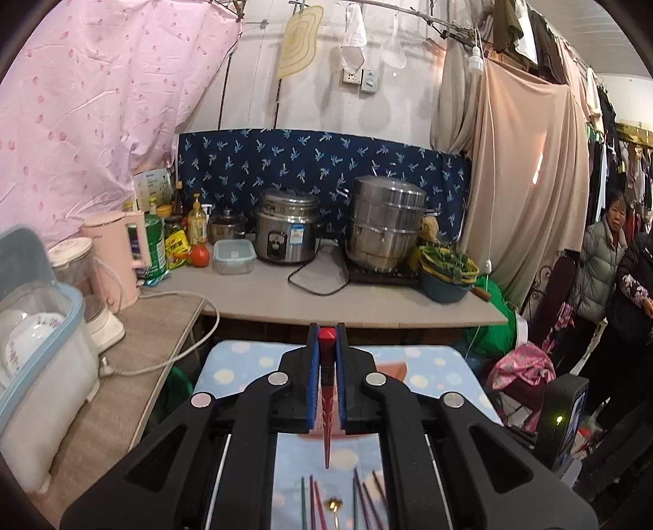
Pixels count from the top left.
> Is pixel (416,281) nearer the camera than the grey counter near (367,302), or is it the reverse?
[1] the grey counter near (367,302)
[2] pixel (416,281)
1
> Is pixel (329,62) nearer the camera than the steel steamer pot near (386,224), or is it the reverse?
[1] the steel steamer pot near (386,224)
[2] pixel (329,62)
1
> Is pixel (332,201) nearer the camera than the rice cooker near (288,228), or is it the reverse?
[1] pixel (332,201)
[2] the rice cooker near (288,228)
2
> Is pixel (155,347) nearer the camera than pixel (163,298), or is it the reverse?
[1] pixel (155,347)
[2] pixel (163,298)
1
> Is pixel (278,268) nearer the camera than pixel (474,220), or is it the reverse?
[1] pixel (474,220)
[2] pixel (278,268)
2
